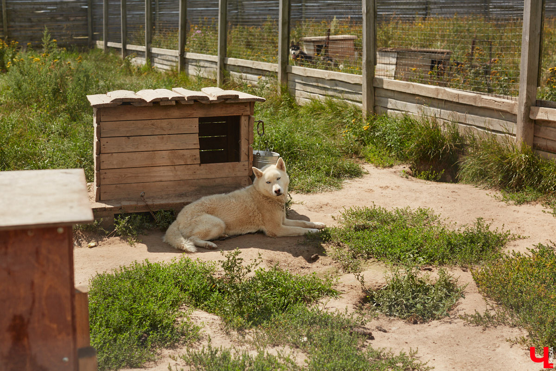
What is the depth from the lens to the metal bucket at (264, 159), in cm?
613.7
